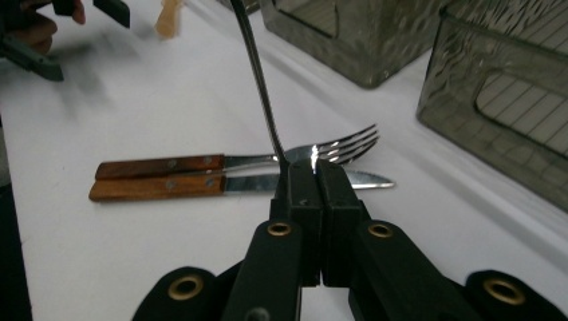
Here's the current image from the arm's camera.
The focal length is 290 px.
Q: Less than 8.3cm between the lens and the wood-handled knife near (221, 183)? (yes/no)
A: no
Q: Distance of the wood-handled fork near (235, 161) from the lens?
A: about 20cm
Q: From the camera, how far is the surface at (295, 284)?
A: about 5cm
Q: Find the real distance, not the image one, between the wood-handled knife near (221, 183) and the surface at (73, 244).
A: about 11cm
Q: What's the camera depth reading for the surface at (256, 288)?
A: about 5cm
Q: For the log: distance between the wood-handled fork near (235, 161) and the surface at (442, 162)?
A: about 13cm
